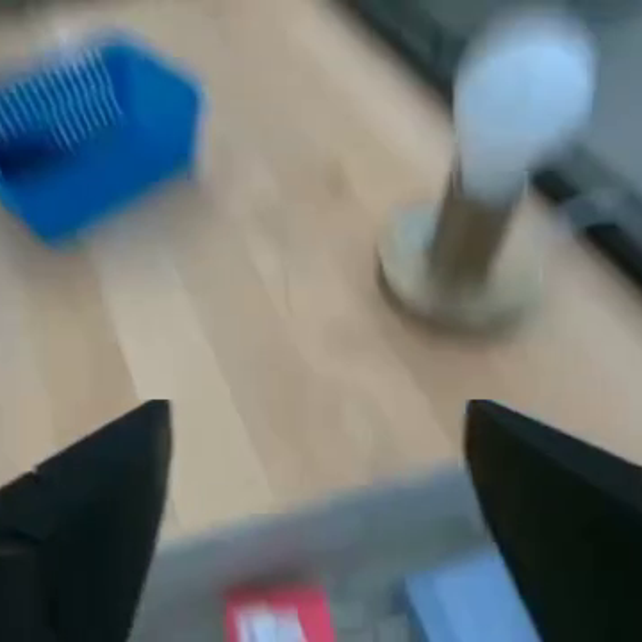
**Question:** how far to strafe and how far to raise or lower to aim at the blue basket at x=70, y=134
I need it in inches. Tell me briefly.
**Answer:** The move is 6.1 in left and 1.4 in up.

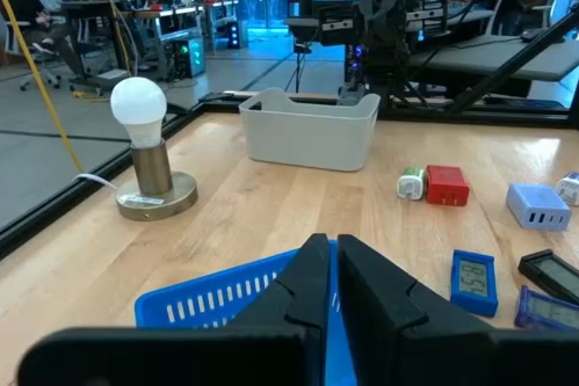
**Question:** how far to strafe and how far to raise or lower to aim at the blue basket at x=197, y=304
I need it in inches. Tell me briefly.
**Answer:** The move is 3.1 in left and 4.6 in down.

